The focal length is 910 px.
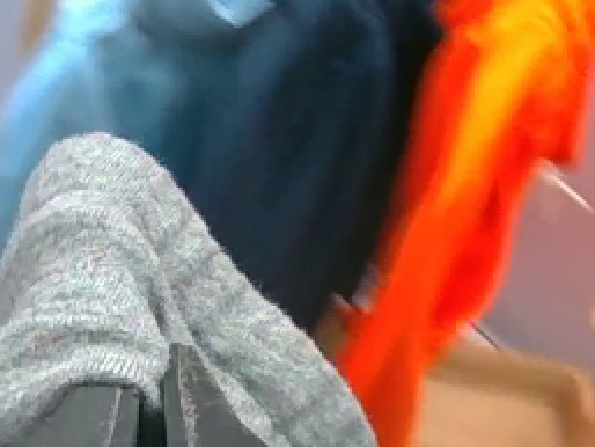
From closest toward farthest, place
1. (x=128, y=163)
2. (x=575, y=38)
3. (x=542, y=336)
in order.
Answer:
1. (x=128, y=163)
2. (x=575, y=38)
3. (x=542, y=336)

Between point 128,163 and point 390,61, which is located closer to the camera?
point 128,163

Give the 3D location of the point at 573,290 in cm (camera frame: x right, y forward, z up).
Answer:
(27.6, 97.1, -6.9)

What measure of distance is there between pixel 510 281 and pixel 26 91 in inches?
27.73

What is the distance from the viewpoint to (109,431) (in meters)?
0.10

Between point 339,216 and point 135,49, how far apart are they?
149mm

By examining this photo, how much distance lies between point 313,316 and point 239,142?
0.16 m

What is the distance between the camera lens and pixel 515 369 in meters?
0.94

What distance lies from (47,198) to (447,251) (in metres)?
0.34

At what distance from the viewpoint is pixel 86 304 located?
126 millimetres

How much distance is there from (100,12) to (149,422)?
35.6 centimetres

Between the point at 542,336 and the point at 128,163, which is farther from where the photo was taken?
the point at 542,336

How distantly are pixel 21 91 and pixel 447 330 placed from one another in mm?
258

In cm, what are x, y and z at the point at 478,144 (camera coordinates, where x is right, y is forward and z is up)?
(8.4, 45.3, 3.7)

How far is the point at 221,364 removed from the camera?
15.5 centimetres

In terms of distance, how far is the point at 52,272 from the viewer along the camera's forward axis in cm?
13.3

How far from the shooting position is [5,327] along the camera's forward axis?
126 millimetres

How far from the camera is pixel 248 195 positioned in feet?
1.59

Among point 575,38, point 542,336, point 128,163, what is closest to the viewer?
point 128,163

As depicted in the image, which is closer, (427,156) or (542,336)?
(427,156)

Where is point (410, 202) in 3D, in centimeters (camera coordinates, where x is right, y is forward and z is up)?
(5.9, 49.9, 1.1)

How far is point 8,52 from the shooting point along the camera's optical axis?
0.75m

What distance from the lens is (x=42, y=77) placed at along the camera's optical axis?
0.43 m
